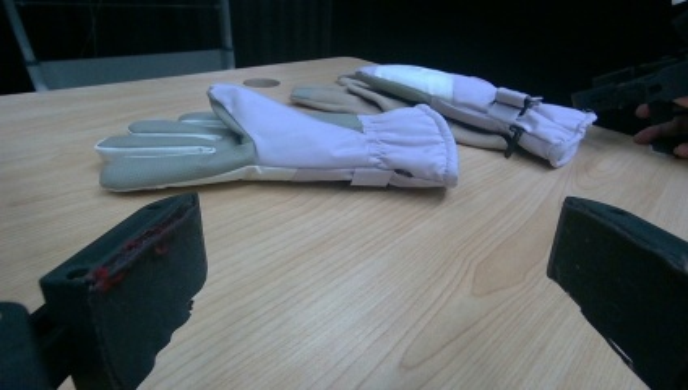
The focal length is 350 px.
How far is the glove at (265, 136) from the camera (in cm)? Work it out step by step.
Physical size ≈ 24.6 cm
Edge pixels: (106, 139), (450, 133)
Size in pixels = sqrt((450 - 106)^2 + (139 - 133)^2) = 344 px
Depth = focal length * physical size / size in pixels = 350 * 24.6 / 344 = 25.0 cm
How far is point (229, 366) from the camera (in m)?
0.136
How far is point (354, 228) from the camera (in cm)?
21.8
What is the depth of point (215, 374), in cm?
13.3
